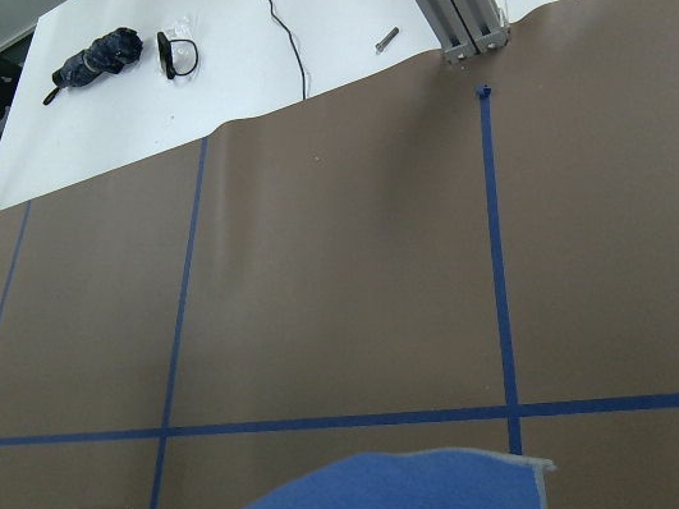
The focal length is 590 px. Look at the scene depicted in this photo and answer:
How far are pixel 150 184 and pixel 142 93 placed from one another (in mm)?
380

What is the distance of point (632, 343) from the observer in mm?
454

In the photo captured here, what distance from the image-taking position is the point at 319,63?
3.047 ft

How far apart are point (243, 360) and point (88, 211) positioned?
0.429 m

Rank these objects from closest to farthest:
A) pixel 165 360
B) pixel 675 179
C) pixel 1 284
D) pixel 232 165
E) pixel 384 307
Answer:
pixel 675 179 → pixel 384 307 → pixel 165 360 → pixel 232 165 → pixel 1 284

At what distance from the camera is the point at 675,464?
411 millimetres

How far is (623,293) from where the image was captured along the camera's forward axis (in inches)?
18.53

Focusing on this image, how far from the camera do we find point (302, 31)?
97.8cm

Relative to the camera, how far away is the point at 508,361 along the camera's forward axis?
50.1 centimetres

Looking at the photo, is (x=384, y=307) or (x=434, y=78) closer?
(x=384, y=307)

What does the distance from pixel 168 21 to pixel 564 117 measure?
0.931 meters

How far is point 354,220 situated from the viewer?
0.645m

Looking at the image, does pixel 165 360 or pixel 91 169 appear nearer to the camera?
pixel 165 360

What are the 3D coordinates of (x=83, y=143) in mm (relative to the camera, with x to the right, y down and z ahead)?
(-514, -223, 1210)

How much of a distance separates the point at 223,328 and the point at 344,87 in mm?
325

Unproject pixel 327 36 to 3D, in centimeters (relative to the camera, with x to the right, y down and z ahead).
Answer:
(-1.8, -34.5, 94.1)

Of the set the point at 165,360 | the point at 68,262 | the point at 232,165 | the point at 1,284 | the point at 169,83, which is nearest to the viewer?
the point at 165,360

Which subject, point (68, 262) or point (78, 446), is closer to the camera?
point (78, 446)

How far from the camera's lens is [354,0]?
937 millimetres

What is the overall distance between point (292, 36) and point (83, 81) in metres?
0.546

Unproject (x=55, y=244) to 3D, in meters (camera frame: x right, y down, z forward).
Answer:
(-0.443, -0.015, 0.939)

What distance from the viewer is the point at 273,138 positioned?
76.1 cm

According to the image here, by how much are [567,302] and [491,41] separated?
288 millimetres
